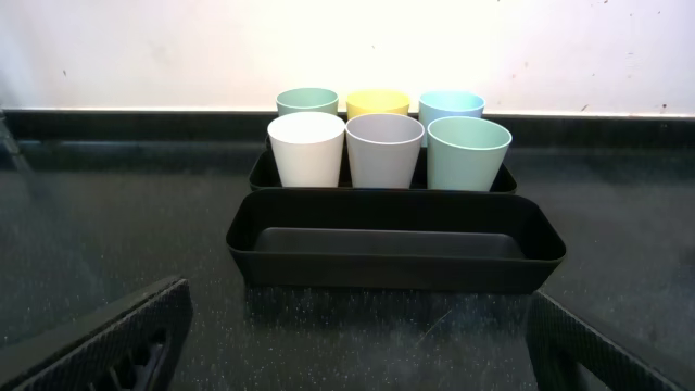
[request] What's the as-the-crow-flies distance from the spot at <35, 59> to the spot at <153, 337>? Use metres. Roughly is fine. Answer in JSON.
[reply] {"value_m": 0.56}
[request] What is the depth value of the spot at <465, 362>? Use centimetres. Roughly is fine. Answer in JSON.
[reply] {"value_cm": 23}
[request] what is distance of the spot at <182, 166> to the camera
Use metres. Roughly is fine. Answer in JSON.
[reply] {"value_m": 0.46}
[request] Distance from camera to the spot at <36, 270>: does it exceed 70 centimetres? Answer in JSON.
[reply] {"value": false}
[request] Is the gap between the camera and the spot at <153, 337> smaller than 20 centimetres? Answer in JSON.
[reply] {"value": true}
